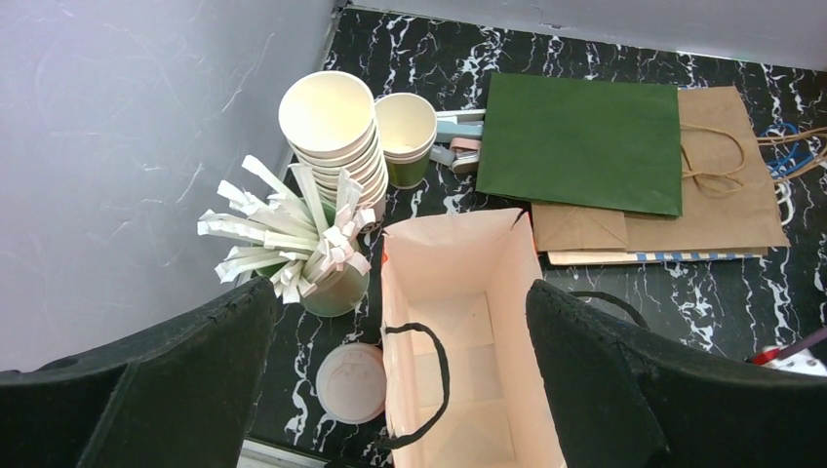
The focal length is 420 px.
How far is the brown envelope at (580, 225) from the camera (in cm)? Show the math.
True size ~ 5.7 cm
Opposite edges: (580, 207), (580, 249)
Apparent size = 249 - 207 = 42 px
Depth = focal length * true size / apparent size = 420 * 5.7 / 42 = 57.0 cm
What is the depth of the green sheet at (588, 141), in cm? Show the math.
True size ~ 26.3 cm
Opposite edges: (484, 131), (679, 151)
Apparent size = sqrt((679 - 484)**2 + (151 - 131)**2) = 196 px
Depth = focal length * true size / apparent size = 420 * 26.3 / 196 = 56.4 cm
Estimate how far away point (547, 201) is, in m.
0.563
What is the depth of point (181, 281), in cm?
50.1
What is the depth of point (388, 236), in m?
0.329
